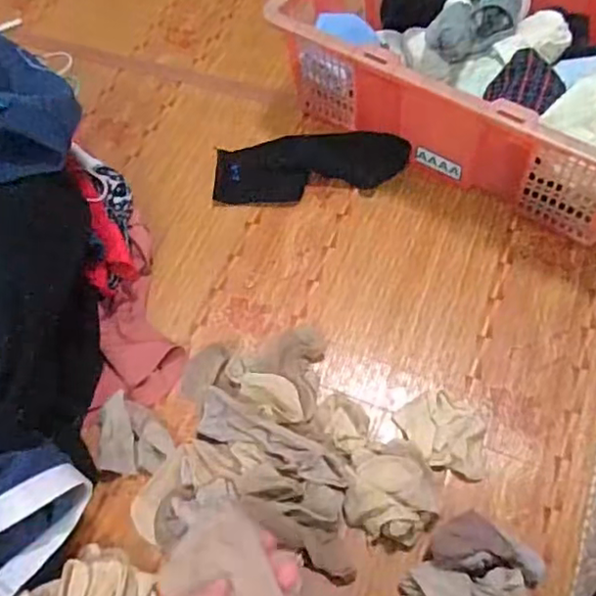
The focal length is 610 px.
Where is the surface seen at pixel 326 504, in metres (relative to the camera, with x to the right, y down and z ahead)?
(0.025, 0.183, 0.547)

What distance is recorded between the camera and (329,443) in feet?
1.957

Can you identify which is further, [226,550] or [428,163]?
[428,163]

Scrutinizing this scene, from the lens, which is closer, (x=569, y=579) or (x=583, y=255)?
(x=569, y=579)

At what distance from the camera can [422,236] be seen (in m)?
0.721

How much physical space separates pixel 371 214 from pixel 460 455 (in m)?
0.300

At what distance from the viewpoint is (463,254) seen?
2.305ft

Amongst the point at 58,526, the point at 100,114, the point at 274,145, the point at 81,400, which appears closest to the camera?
the point at 58,526

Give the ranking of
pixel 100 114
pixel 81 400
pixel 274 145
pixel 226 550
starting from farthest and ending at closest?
1. pixel 100 114
2. pixel 274 145
3. pixel 81 400
4. pixel 226 550

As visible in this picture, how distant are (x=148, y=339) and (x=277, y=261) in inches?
6.74

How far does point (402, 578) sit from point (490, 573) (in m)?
0.076

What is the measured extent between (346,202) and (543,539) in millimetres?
419

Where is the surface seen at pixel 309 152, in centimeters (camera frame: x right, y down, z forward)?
(1.5, -18.2, 76.2)

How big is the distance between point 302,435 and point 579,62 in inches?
21.43

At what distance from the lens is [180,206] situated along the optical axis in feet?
2.492

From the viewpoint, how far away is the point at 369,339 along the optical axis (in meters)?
0.666

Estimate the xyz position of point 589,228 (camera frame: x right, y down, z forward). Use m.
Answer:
(0.316, -0.075, 0.666)

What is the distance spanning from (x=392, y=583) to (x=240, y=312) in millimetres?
313

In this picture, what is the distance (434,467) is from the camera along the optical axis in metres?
0.591

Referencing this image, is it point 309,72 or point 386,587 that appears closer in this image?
point 386,587

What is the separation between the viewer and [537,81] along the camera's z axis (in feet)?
2.174

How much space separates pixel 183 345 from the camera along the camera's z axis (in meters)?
0.670

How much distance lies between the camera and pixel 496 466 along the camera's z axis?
0.595 meters
